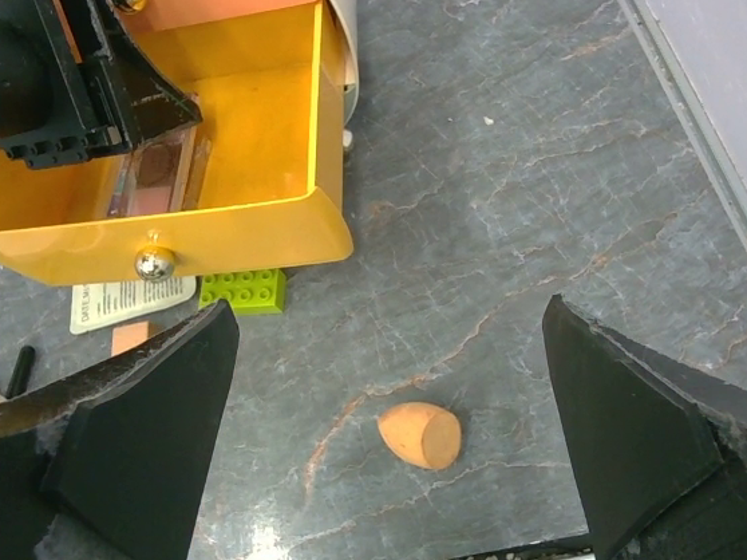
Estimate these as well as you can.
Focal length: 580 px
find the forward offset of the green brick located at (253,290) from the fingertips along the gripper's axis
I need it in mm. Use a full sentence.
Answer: The axial distance from the jaws to the green brick located at (253,290) is 177 mm.
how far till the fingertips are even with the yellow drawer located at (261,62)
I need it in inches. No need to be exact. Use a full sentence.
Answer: For the fingertips to be even with the yellow drawer located at (261,62), the arm must advance 12 in.
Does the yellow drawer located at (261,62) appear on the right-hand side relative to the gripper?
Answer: No.
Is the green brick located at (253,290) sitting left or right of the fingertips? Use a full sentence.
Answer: The side of the gripper that the green brick located at (253,290) is on is the left.
